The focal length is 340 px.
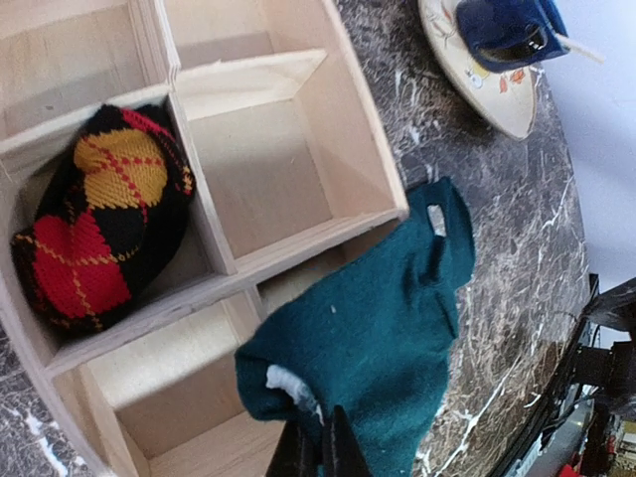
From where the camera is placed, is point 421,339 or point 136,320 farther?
point 421,339

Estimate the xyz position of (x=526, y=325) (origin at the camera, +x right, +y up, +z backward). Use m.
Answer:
(0.242, -0.096, -0.321)

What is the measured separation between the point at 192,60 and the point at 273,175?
0.247ft

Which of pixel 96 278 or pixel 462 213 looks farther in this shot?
pixel 462 213

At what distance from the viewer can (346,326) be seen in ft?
0.359

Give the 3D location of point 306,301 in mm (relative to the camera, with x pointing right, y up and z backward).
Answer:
(-1, -19, -102)

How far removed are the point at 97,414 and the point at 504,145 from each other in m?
0.382

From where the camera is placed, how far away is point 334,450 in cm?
6.4

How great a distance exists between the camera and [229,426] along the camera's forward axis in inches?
5.93

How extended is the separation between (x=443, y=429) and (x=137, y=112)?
0.306 metres

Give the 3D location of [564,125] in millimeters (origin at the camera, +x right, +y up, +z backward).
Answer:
(440, 197, -453)

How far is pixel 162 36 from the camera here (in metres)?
0.106

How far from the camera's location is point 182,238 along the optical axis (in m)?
0.134

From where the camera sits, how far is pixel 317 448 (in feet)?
0.232

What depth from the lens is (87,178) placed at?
97 millimetres

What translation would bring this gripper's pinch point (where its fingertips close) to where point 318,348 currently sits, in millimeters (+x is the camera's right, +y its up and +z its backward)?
(0, 20, -7)

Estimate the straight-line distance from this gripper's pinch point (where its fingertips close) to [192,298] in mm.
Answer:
55

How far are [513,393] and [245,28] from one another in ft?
1.382

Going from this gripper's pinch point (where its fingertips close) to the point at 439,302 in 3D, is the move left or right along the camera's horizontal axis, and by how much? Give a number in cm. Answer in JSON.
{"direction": "right", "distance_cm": 5.8}

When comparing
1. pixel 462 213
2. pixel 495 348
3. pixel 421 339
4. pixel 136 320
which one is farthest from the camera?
pixel 495 348

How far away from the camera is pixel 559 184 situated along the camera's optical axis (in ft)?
1.289

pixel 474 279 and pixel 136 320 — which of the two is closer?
pixel 136 320

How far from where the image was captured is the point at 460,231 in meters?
0.232

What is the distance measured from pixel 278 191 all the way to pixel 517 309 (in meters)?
0.286

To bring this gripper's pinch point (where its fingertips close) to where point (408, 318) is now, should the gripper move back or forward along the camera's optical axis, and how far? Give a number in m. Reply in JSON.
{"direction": "forward", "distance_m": 0.047}

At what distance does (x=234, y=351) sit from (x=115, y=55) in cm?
16.0

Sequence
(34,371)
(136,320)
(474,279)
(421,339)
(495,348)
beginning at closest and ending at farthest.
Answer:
(34,371) < (136,320) < (421,339) < (474,279) < (495,348)
